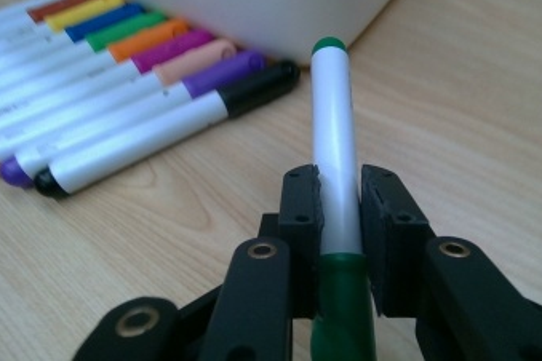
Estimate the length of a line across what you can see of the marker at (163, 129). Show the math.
Real span: about 13.5 cm
Edges: (37, 188), (297, 67)
Span in the image = sqrt((297 - 37)^2 + (188 - 67)^2) = 287 px
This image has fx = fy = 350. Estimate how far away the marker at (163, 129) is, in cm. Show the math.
Distance from the camera = focal length * real span / span in the image = 350 * 13.5 / 287 = 16.5 cm
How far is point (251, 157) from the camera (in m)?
0.17
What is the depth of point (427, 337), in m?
0.07
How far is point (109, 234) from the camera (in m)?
0.15
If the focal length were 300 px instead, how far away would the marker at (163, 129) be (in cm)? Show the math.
Distance from the camera = focal length * real span / span in the image = 300 * 13.5 / 287 = 14.1 cm
